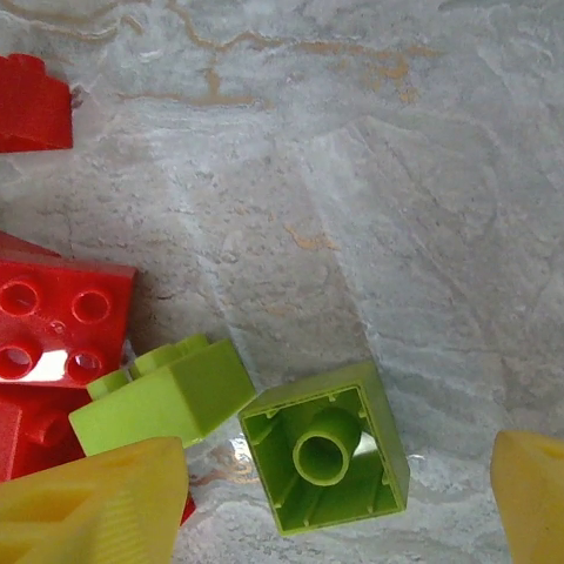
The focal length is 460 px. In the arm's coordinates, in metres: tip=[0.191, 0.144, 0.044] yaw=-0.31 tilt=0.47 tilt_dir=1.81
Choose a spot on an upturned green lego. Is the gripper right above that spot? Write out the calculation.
Upturned green lego: pixel (327, 462)
Going straight down, the gripper lands at: (356, 428)
Error right in the image ~ -0.008 m
Error up in the image ~ -0.011 m
Image right, in the arm's axes = (cos(yaw), sin(yaw)) = (cos(-0.31), sin(-0.31)) = (0.952, -0.305)
Image up, in the arm's axes = (-sin(yaw), cos(yaw)) = (0.305, 0.952)
Move = error right * image right + error up * image up = -0.008 * (0.952, -0.305) + (-0.011) * (0.305, 0.952) = (-0.011, -0.008) m
New position = tip + move = (0.191, 0.144) + (-0.011, -0.008) = (0.180, 0.136) m
Distance to move = sqrt((-0.011)**2 + (-0.008)**2) = 0.014 m
Lined up (within 0.02 m)? 0.014 < 0.02, so yes
